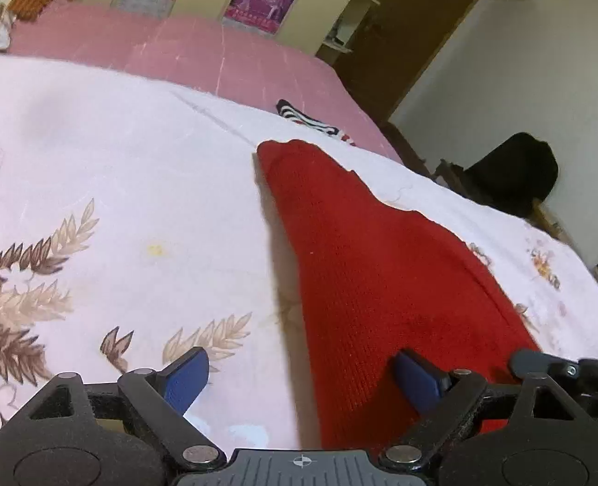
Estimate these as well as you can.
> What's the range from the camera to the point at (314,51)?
It's 227.7 centimeters away.
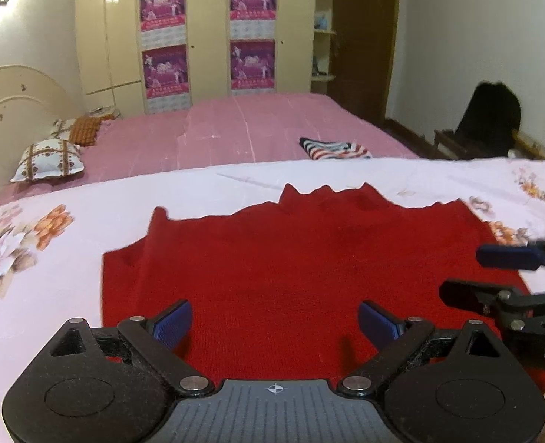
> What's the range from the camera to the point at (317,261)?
It's 23.8 centimeters away.
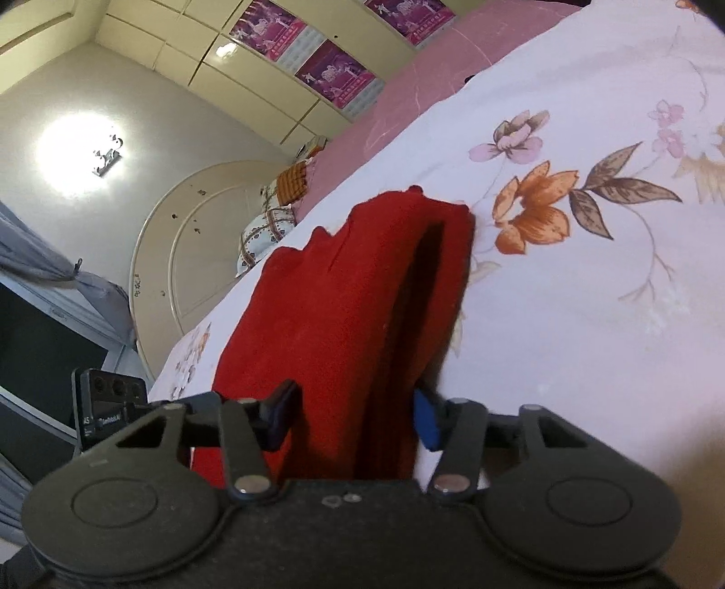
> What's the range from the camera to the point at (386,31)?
It's 168.6 centimeters away.
